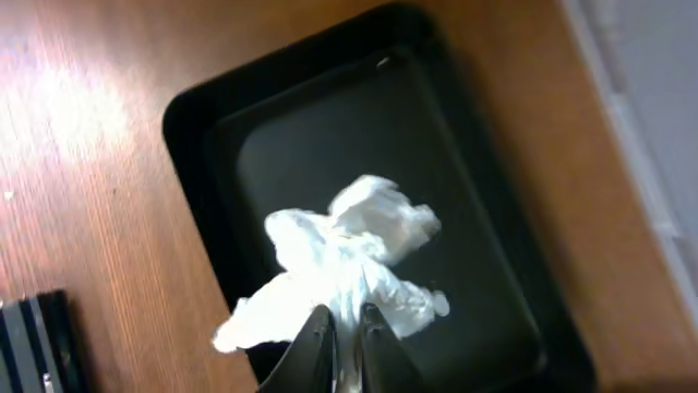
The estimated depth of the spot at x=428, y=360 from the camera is twenty-four centimetres.
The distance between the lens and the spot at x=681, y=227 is twenty-four centimetres.
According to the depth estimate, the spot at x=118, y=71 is twenty-seven centimetres from the camera.
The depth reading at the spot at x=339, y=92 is twenty-six centimetres.
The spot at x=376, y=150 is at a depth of twenty-five centimetres.
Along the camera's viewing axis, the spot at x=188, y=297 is twenty-five centimetres out.
